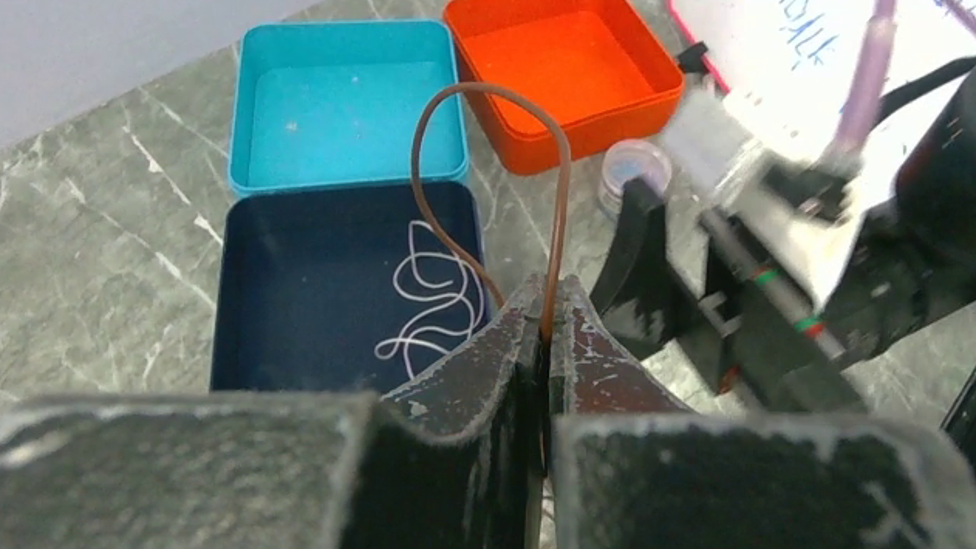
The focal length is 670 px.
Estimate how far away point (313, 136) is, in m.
0.601
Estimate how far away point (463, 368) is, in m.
0.090
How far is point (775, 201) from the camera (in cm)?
20.9
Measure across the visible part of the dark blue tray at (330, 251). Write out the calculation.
True size ≈ 19.2 cm
Opposite edges: (219, 287), (484, 290)
Size in pixels = √((484 - 219)² + (290 - 287)²) = 265 px
